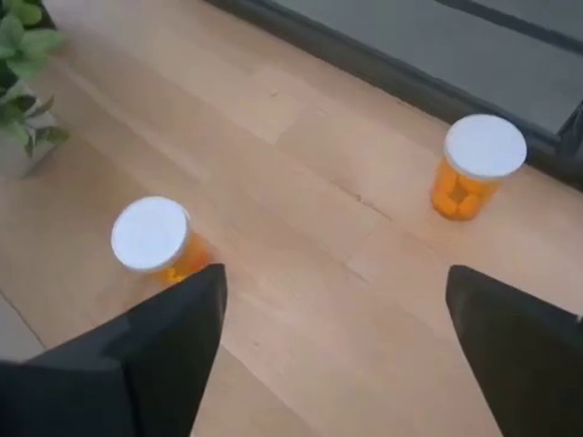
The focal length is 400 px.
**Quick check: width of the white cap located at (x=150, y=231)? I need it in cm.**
4.6

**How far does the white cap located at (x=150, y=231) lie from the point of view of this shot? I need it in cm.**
23.0

